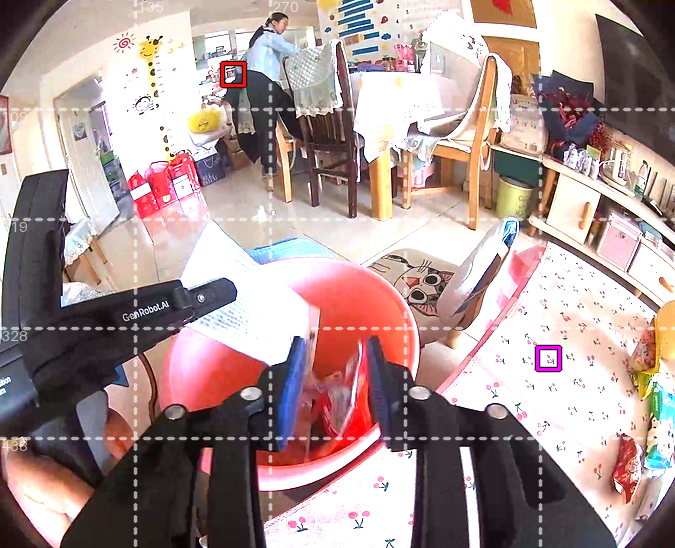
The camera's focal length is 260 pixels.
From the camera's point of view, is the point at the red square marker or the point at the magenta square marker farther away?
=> point at the red square marker
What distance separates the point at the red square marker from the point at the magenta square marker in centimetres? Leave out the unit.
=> 439.6
